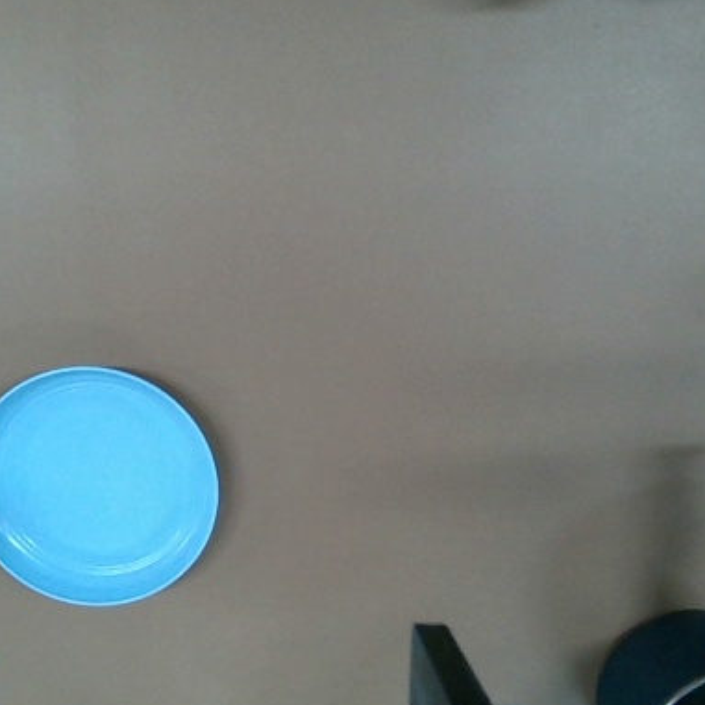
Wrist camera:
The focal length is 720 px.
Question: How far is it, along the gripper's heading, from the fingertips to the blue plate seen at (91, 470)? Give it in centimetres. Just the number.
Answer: 40.8

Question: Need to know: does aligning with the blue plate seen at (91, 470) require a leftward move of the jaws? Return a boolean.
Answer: true

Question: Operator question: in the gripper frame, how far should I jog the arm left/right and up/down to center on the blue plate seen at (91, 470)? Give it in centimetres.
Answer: left by 11.6 / down by 6.0

